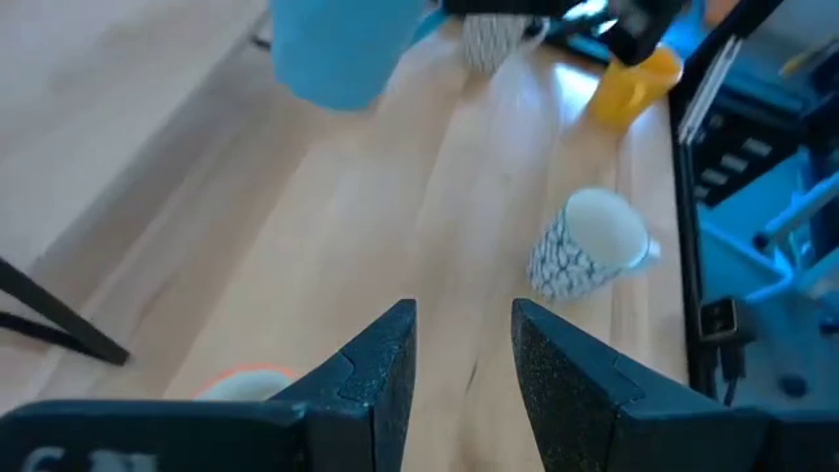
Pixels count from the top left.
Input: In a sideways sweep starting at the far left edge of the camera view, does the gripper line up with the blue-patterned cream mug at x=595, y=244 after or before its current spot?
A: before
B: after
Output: B
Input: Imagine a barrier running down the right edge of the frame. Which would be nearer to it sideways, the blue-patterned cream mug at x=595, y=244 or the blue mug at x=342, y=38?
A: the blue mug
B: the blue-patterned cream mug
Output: B
